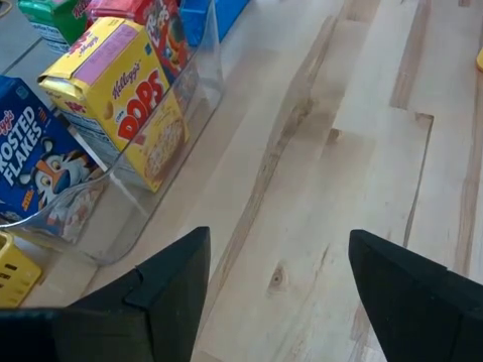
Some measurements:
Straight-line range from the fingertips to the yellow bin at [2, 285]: 23.8 centimeters.
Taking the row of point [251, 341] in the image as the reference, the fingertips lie above it.
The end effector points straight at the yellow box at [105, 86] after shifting 10.5 centimeters to the left and 4.3 centimeters up.
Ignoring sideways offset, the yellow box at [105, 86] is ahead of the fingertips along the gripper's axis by 12.3 centimeters.
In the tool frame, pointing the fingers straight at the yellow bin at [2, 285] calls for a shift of 19.3 centimeters to the left and 9.6 centimeters down.
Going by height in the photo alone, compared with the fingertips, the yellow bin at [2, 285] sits lower.
